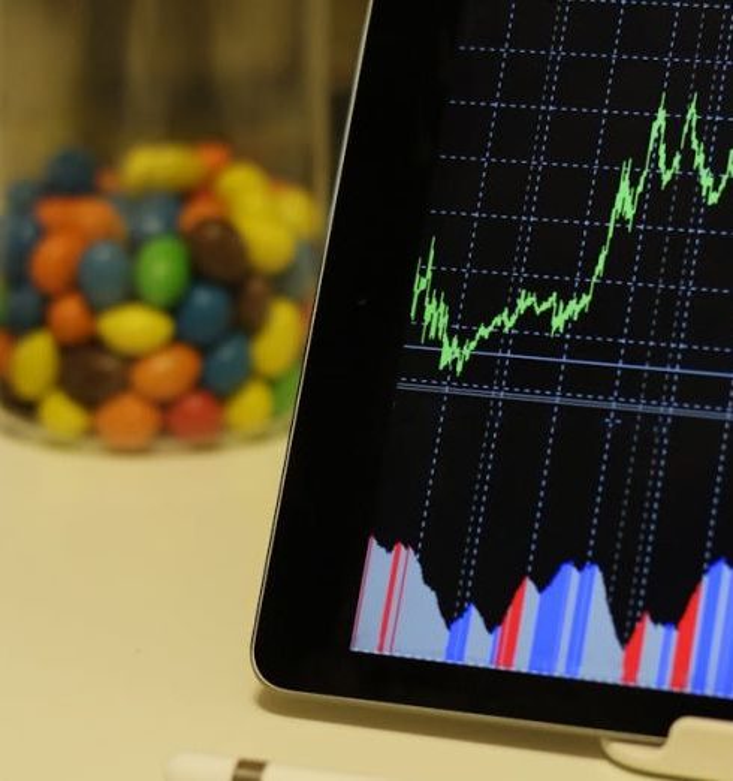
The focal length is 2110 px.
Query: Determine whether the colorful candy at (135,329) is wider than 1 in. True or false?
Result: false
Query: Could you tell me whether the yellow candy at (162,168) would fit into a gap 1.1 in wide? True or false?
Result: true
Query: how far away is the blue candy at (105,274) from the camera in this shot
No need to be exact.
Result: 20 in
